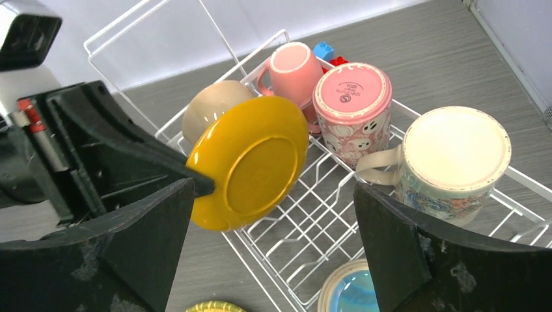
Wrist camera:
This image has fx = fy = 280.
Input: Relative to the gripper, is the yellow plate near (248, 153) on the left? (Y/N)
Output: Y
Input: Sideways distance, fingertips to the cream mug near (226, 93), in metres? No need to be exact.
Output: Best guess: 0.06 metres left.
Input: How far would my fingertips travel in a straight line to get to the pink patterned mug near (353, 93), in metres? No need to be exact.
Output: It measures 0.20 metres.
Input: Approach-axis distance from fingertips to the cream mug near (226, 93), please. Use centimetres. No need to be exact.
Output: About 20 centimetres.
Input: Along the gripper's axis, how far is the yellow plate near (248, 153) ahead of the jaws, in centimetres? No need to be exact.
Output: Roughly 7 centimetres.
